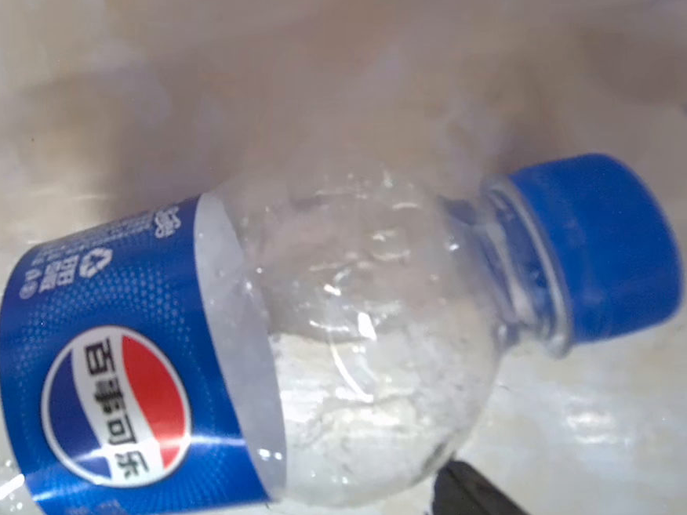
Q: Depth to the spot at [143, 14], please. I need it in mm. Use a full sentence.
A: The depth of the spot at [143, 14] is 118 mm.
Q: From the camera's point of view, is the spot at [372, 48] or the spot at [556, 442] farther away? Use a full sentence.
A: Of the pair the spot at [556, 442] and the spot at [372, 48], the one farther out is the spot at [556, 442].
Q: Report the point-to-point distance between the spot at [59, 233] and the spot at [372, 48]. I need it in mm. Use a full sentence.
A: The distance separating the spot at [59, 233] and the spot at [372, 48] is roughly 96 mm.
